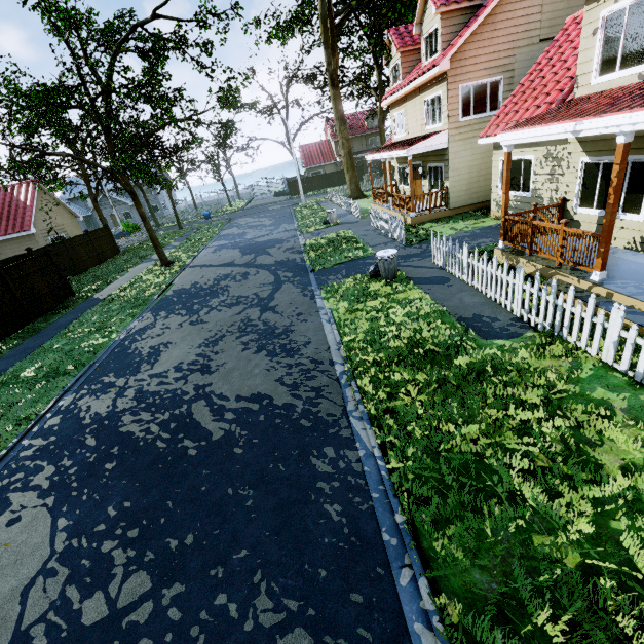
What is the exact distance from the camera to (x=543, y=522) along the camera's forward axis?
12.0 feet

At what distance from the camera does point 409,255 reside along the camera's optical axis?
41.4 feet

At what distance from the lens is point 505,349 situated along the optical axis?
641cm

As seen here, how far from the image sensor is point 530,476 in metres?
3.89

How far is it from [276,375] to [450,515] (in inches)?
170

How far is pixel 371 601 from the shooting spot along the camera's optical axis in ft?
10.7

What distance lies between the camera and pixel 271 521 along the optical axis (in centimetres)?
419

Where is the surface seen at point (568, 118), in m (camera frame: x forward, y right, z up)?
(6.86, 5.10, 4.21)

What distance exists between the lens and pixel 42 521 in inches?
191

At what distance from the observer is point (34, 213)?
2417 cm

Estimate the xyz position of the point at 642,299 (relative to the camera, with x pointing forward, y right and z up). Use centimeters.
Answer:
(604, 583, 41)

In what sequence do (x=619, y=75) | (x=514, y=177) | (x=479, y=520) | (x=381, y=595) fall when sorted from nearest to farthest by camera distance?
1. (x=381, y=595)
2. (x=479, y=520)
3. (x=619, y=75)
4. (x=514, y=177)

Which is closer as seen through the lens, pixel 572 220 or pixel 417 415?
pixel 417 415

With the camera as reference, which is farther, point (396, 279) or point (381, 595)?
point (396, 279)

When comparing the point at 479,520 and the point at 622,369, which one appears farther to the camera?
the point at 622,369

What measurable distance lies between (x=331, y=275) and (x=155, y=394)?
7.39 metres

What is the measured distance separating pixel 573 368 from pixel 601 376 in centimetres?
38

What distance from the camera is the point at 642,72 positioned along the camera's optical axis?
6.98 meters

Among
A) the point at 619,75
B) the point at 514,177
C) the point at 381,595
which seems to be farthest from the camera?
the point at 514,177

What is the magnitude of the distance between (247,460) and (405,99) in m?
21.0

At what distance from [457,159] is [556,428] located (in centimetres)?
1464

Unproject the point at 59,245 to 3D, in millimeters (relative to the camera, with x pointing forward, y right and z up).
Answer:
(20771, -16725, 4840)

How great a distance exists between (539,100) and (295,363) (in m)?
12.0
